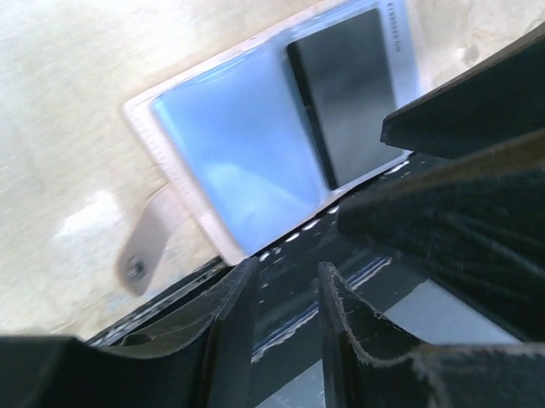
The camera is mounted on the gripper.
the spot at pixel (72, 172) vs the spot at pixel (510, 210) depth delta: 3 in
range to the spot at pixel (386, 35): 7 in
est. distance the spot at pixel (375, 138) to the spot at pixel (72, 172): 6 in
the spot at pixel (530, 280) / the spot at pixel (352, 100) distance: 5 in
